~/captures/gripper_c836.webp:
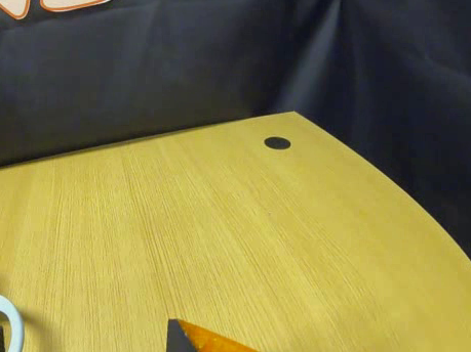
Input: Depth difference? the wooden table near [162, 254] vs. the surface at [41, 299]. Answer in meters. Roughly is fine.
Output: 0.10 meters
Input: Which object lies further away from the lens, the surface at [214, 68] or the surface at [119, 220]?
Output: The surface at [214, 68]
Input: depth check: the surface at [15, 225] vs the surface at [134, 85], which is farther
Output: The surface at [134, 85]
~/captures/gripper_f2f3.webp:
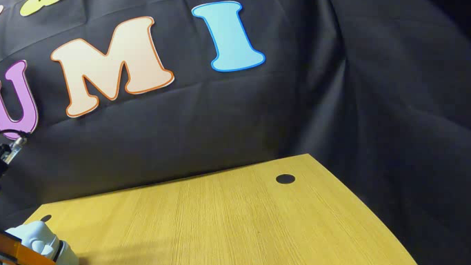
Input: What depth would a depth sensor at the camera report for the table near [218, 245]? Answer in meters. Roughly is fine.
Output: 0.39 meters
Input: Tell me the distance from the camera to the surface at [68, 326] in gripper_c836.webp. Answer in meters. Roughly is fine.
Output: 0.30 meters
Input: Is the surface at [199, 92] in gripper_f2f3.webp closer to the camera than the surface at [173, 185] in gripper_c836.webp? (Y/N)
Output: N
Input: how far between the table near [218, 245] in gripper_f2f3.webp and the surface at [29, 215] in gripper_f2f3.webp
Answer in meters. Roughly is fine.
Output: 0.89 meters
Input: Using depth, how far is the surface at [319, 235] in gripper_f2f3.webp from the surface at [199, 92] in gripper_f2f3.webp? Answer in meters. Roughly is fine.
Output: 0.54 meters
